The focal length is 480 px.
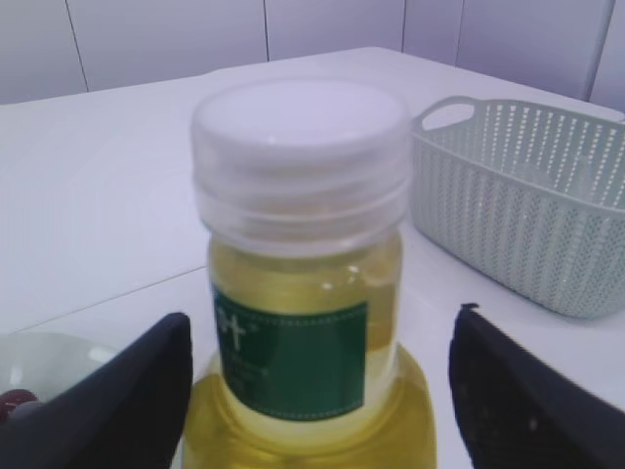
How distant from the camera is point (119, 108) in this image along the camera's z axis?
0.77m

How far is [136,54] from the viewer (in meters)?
0.86

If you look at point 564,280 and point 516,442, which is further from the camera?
point 564,280

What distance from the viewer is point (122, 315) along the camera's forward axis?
0.35m

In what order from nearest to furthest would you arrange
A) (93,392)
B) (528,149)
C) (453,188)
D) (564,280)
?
(93,392)
(564,280)
(453,188)
(528,149)

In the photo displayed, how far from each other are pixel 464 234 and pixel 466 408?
0.928ft

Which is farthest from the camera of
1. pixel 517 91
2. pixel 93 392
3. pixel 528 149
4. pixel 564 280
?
pixel 517 91

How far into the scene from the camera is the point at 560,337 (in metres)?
0.32

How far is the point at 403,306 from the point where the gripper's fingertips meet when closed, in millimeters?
235

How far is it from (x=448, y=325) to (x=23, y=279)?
32.7 cm

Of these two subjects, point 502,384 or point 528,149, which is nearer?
point 502,384

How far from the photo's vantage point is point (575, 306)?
0.33 meters

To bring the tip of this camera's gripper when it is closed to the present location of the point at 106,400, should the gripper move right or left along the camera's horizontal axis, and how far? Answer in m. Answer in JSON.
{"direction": "left", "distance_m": 0.036}

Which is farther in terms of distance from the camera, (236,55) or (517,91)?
(236,55)

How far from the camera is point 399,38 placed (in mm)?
1101

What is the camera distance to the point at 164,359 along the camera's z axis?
0.325ft

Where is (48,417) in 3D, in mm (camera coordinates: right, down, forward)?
(-40, 30, 74)

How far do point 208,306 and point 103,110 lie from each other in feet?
1.75

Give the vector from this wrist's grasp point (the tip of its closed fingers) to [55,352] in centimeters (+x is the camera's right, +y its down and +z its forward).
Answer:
(-13.4, 3.7, 12.8)

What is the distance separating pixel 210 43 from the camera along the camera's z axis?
2.983ft

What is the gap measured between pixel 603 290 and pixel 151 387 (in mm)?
313

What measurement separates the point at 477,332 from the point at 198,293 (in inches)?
11.33

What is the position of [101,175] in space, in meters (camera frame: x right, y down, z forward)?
(-0.242, -0.050, 0.553)

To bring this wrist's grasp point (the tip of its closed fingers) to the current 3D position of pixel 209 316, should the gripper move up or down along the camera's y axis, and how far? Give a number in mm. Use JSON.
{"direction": "down", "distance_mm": 37}

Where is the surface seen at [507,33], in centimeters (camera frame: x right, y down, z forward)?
(35.8, -34.0, 89.2)

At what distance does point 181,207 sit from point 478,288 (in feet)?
0.95

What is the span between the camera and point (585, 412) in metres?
0.08
